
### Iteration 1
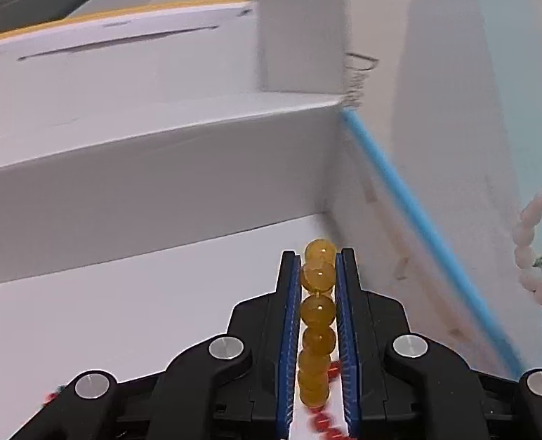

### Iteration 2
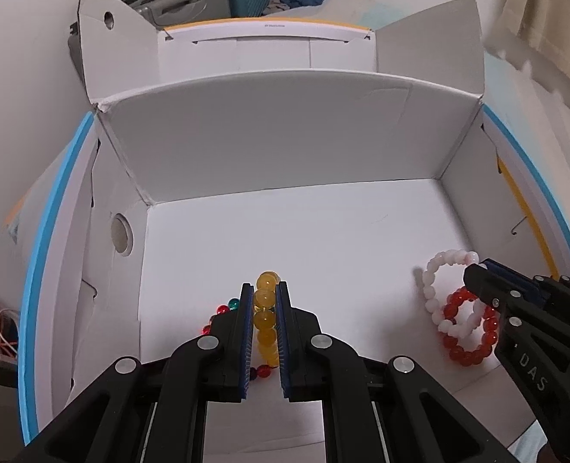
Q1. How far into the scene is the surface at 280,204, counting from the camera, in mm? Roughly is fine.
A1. About 247 mm.

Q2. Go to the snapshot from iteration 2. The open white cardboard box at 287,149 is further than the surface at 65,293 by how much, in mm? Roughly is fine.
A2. It's 118 mm deeper.

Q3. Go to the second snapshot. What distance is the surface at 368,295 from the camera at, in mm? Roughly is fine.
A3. I'd estimate 208 mm.

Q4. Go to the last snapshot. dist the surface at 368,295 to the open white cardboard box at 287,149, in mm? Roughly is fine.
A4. Roughly 139 mm.

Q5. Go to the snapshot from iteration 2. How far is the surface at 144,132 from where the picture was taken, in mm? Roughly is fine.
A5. The depth is 169 mm.

